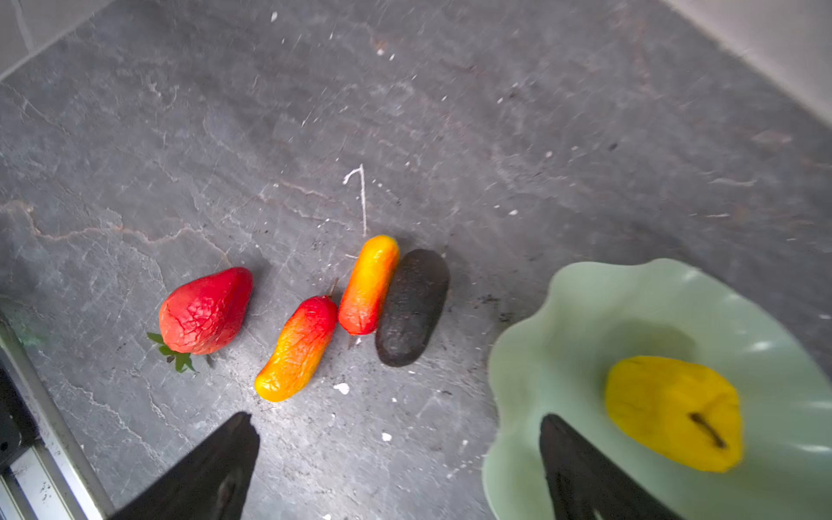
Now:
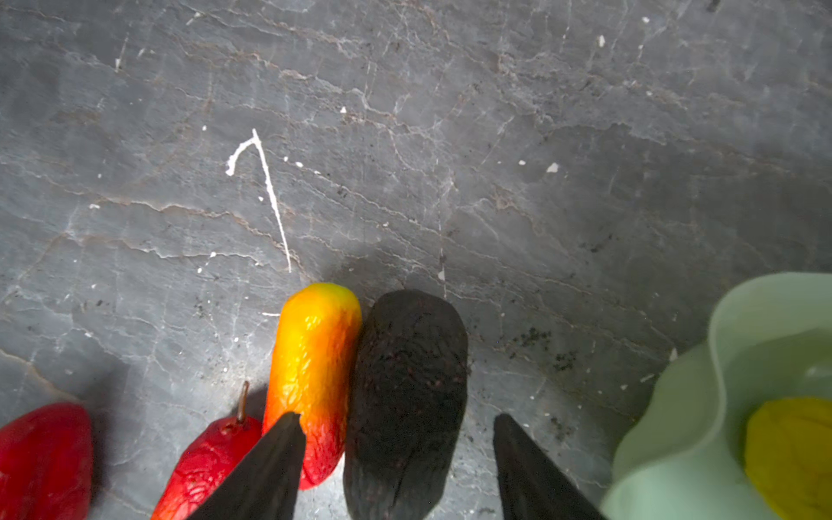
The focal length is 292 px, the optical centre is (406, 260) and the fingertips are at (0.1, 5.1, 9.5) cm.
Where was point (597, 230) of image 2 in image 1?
[534, 249]
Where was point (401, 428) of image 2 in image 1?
[411, 299]
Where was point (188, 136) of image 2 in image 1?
[328, 161]
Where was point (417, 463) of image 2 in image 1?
[415, 319]
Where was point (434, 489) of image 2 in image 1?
[421, 339]
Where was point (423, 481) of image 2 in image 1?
[416, 329]
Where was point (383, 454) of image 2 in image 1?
[400, 311]
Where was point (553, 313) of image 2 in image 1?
[503, 289]
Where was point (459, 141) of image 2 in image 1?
[464, 189]
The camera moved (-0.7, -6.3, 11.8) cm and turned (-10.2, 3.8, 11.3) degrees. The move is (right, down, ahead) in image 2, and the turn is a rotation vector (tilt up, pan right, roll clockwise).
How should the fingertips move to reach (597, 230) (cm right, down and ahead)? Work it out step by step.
Same point in image 1: (534, 249)
Lens distortion: small
Corrected for the turn = (534, 249) rotated by (10.2, -3.8, -11.3) degrees = (505, 174)
Parallax in x = 505 - 597 = -92 px
Pixels from centre = 505 - 406 = 99 px
Depth = (focal length * move right - pixels from centre * move ahead) / parallax = (292 * (-0.7) - 99 * 11.8) / (-92) = (-204.4 - 1168.2) / (-92) = -1372.6 / (-92) = 14.9 cm
Right of the camera = (x - centre x) * depth / focal length = (597 - 406) * 14.9 / 292 = 9.7 cm
Down from the camera = (y - centre y) * depth / focal length = (230 - 260) * 14.9 / 292 = -1.5 cm
From the fingertips = (right, down, depth) - fingertips = (9.7, -1.5, 14.9) - (0.1, 5.1, 9.5) = (9.6, -6.6, 5.4) cm
Between the fingers? no
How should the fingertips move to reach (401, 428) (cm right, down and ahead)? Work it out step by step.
Same point in image 1: (411, 299)
Lens distortion: small
Corrected for the turn = (411, 299) rotated by (10.2, -3.8, -11.3) degrees = (394, 247)
Parallax in y = 247 - 428 = -181 px
Pixels from centre = 247 - 260 = -13 px
Depth = (focal length * move down - pixels from centre * move ahead) / parallax = (292 * (-6.3) - (-13) * 11.8) / (-181) = (-1839.6 - (-153.4)) / (-181) = -1686.2 / (-181) = 9.3 cm
Right of the camera ≈ -0.2 cm
Down from the camera ≈ 5.0 cm
From the fingertips = (right, down, depth) - fingertips = (-0.2, 5.0, 9.3) - (0.1, 5.1, 9.5) = (-0.3, -0.1, -0.2) cm
Between the fingers? yes
